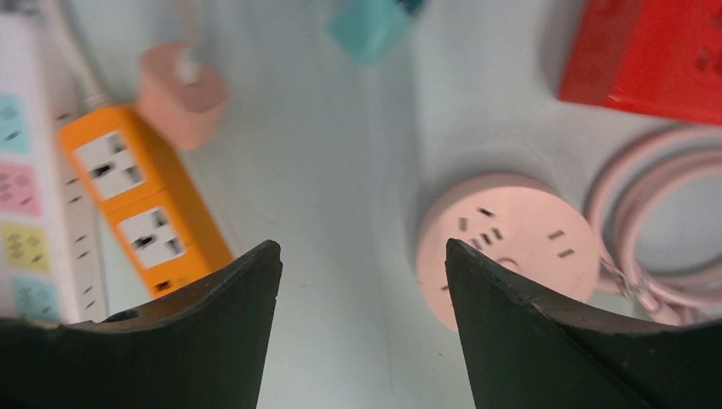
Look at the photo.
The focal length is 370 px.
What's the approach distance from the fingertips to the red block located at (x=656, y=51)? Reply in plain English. Still 53 millimetres.
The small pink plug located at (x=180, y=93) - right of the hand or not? No
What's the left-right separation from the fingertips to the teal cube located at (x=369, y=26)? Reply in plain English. Should be 3 millimetres right.
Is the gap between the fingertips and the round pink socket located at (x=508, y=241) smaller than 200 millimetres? Yes
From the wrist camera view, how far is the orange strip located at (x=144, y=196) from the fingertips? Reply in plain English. The fingertips are 152 millimetres from the orange strip located at (x=144, y=196).
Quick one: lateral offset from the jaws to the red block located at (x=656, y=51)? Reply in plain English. Just about 113 millimetres right.
